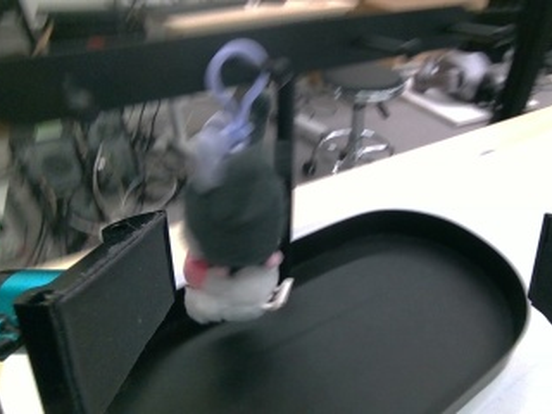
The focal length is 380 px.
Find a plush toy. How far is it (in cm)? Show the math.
Pixel: (233, 192)
Opposite edges: (185, 189), (282, 185)
Apparent span = √((282 − 185)² + (189 − 185)²) = 97 px
Real span ≈ 4.7 cm
Distance from the camera = focal length × real span ÷ apparent span = 380 × 4.7 ÷ 97 = 18.4 cm
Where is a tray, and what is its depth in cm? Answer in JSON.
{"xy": [390, 337], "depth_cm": 25.9}
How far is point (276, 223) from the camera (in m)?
0.189
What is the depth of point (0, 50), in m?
2.185
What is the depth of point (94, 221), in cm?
129.1
